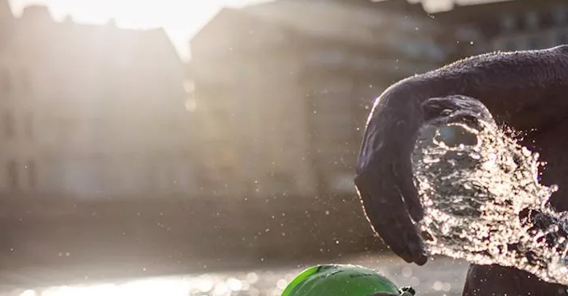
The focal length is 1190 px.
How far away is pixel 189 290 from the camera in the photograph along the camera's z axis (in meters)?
25.2

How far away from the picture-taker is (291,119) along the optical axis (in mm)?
68608

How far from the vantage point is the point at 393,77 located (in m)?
74.5

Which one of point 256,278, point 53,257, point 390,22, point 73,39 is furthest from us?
point 390,22

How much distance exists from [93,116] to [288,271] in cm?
2945

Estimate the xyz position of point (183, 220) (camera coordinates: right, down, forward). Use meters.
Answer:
(-3.96, 2.89, 47.29)

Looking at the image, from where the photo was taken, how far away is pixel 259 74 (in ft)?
230

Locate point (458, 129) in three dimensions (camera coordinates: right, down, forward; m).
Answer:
(0.71, -0.08, 4.81)

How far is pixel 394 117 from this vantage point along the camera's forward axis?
11.6 feet

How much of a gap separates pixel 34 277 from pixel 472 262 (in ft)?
117

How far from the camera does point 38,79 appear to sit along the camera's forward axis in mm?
61278

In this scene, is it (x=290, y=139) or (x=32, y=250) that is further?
(x=290, y=139)

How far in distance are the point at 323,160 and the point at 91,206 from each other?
2112 centimetres

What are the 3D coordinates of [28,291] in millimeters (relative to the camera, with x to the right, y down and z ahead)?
(-6612, 3732, 31194)

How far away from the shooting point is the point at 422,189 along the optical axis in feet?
13.3

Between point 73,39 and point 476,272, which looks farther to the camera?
point 73,39

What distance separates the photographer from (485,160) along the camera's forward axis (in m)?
4.34

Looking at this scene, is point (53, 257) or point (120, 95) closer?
point (53, 257)

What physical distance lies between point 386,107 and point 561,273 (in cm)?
108

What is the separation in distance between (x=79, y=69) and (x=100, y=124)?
10.3 ft

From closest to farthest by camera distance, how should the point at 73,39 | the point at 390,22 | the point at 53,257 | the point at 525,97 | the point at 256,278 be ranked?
the point at 525,97 → the point at 256,278 → the point at 53,257 → the point at 73,39 → the point at 390,22

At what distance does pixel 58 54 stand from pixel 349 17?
2039 cm

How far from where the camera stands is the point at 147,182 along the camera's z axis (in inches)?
2523
